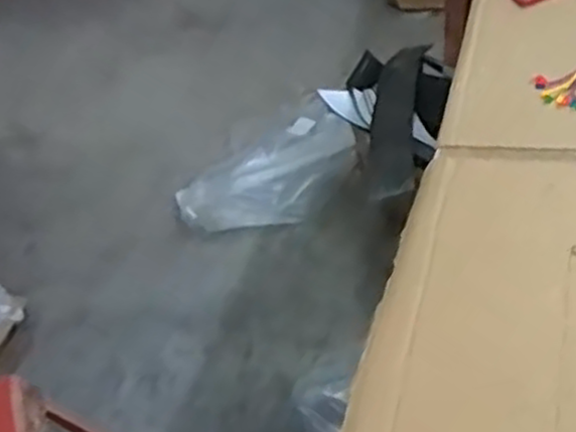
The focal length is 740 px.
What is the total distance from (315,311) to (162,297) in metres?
0.378

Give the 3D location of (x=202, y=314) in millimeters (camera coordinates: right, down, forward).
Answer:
(-193, 241, 1844)

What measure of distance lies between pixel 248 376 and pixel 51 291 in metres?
0.601

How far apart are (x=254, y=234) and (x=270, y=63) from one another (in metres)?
0.695

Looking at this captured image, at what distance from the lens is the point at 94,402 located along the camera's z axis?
1.745 metres

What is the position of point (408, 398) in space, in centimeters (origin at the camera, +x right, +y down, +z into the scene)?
(12.7, 19.4, 76.8)

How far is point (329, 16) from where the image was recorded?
2531 mm

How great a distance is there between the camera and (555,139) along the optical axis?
1.006 metres

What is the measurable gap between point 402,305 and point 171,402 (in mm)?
983

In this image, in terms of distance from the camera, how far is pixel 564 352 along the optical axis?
0.760m

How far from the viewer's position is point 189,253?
206.6 centimetres

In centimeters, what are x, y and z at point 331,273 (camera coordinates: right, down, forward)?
(11.4, 14.4, 186.1)

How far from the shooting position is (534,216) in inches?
35.90

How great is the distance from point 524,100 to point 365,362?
0.494 m

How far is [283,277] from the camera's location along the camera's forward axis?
1.892 metres

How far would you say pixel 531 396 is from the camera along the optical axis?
2.414 ft

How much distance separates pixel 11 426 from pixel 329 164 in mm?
1097

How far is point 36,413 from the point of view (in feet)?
4.100
